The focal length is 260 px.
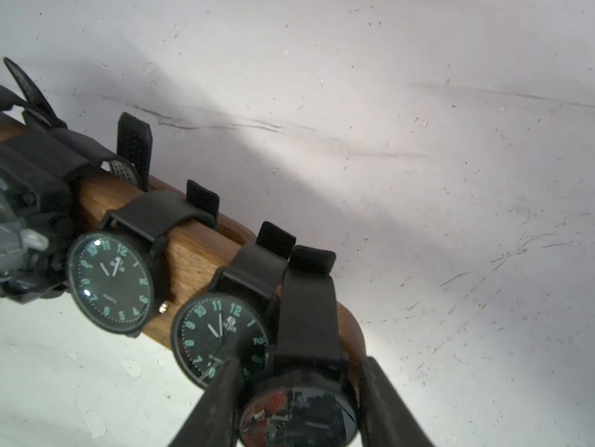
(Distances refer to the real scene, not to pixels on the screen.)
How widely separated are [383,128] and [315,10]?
97mm

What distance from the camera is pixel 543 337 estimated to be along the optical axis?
0.583 ft

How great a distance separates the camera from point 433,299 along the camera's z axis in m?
0.183

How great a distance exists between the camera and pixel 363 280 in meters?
0.186

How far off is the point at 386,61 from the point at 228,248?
0.557 ft

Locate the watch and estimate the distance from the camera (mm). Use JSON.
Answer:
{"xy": [297, 419], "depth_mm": 81}

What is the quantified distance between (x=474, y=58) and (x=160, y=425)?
1.085 ft

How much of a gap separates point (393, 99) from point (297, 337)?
17.0 centimetres

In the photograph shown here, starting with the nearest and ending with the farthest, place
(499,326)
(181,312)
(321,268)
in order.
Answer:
(181,312) → (321,268) → (499,326)

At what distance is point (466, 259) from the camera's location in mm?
182

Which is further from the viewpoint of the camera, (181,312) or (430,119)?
(430,119)

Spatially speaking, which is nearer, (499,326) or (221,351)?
(221,351)

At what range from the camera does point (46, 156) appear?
10.4cm

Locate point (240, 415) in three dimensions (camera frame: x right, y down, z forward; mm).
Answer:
(-17, 55, 81)

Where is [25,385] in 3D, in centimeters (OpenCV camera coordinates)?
(-20.1, 11.1, 19.5)

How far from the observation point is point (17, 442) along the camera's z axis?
19.4 centimetres

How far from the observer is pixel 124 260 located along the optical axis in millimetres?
99

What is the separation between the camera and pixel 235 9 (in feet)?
0.650
